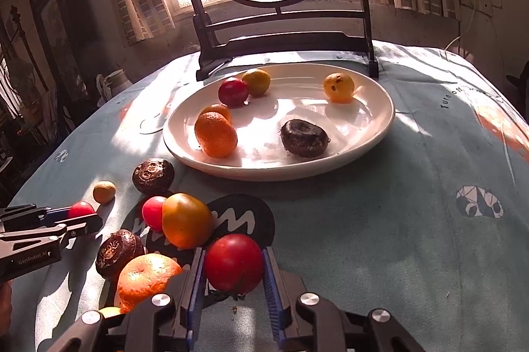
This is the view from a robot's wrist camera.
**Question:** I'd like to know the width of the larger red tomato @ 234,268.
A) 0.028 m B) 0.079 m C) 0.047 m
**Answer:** A) 0.028 m

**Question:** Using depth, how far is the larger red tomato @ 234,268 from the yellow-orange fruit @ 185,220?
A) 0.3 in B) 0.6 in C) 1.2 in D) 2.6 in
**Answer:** D) 2.6 in

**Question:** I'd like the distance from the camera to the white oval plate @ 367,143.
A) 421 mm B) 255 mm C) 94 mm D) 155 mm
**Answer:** D) 155 mm

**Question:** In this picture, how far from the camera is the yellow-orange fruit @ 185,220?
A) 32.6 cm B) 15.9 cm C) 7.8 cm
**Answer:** B) 15.9 cm

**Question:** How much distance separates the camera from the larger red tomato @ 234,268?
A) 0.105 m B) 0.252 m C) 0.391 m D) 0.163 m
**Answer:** A) 0.105 m

